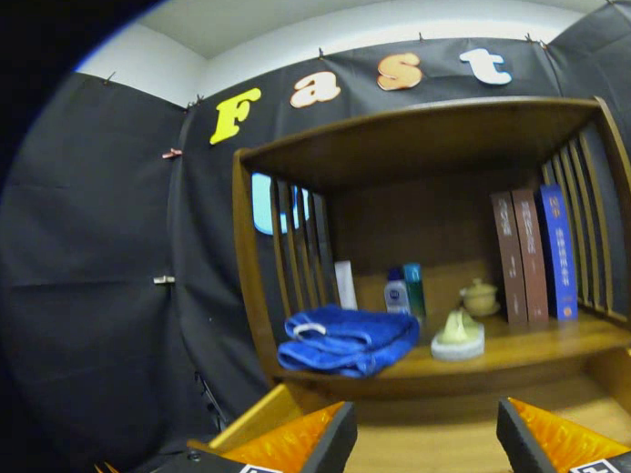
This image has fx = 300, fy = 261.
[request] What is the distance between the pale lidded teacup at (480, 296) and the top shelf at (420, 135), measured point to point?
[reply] Roughly 36.2 cm
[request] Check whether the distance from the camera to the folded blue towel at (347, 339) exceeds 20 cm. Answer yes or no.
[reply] Yes
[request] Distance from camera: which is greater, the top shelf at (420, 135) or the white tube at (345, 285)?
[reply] The white tube
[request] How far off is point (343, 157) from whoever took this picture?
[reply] Roughly 49.8 cm
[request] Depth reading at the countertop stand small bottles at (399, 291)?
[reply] Roughly 60.8 cm
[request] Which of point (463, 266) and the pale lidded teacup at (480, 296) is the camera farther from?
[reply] Point (463, 266)
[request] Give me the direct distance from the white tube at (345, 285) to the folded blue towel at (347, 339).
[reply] Roughly 25.1 cm
